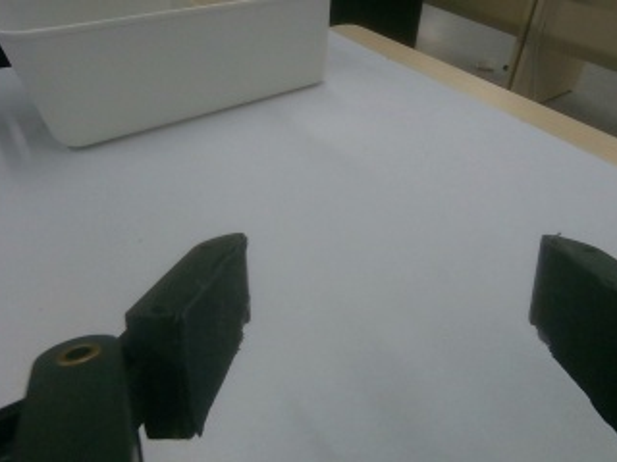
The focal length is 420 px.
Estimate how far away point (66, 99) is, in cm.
31.2
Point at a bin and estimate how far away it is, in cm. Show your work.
Location: (166, 58)
Endpoints: (18, 73), (322, 73)
Span in pixels = 322 − 18 = 304 px
True span ≈ 25.2 cm
Distance from the camera = focal length × true span / span in pixels = 420 × 25.2 / 304 = 34.8 cm
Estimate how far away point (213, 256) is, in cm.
8.3
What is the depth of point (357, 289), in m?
0.249
